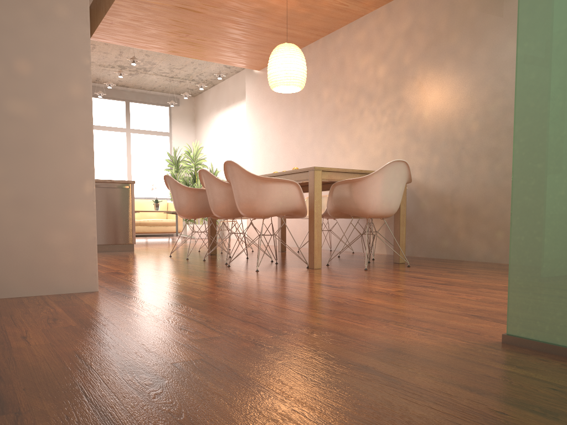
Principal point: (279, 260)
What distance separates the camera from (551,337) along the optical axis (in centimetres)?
143

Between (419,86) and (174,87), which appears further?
(174,87)

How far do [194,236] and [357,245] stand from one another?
5.26 m

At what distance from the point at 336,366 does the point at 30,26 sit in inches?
91.3

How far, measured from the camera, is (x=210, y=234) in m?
5.57

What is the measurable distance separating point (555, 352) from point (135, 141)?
11058mm

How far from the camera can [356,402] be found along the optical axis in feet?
3.43

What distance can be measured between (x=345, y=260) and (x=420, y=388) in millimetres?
3609

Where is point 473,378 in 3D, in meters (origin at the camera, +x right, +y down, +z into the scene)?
(0.48, 0.29, 1.20)

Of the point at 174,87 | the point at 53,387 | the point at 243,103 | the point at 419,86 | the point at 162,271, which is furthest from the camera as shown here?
the point at 174,87

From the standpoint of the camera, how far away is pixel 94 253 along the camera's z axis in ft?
8.79

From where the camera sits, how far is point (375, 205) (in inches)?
153

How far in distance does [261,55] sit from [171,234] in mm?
3589

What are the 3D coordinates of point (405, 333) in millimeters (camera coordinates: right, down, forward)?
(430, 253, 1681)

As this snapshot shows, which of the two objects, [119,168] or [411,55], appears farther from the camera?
[119,168]

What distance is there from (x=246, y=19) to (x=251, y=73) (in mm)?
2255

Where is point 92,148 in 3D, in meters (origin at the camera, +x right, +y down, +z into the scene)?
(-1.01, -0.60, 2.64)

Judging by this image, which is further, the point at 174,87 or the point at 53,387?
the point at 174,87

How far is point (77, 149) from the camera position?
2.60 meters

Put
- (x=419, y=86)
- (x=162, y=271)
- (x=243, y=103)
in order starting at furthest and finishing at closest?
(x=243, y=103) > (x=419, y=86) > (x=162, y=271)

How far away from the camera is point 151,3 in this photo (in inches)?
213

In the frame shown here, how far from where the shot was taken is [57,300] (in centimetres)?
239

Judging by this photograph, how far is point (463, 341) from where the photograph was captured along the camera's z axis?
61.8 inches
